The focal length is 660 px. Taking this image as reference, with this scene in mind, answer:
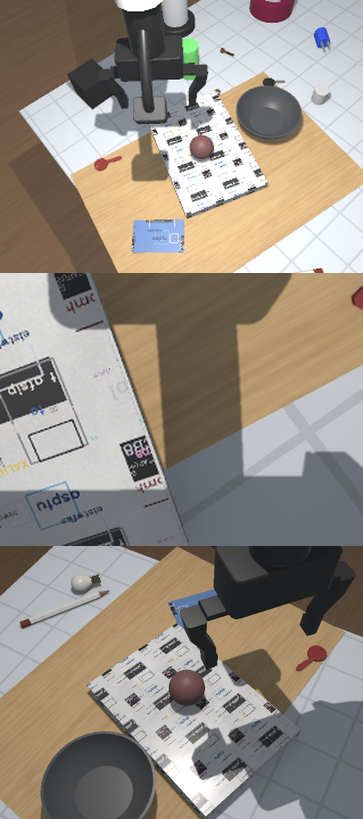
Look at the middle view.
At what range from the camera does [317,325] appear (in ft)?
0.684

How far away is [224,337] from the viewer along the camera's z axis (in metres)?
0.205

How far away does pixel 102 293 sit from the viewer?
0.637 ft

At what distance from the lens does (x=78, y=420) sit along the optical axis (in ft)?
0.623
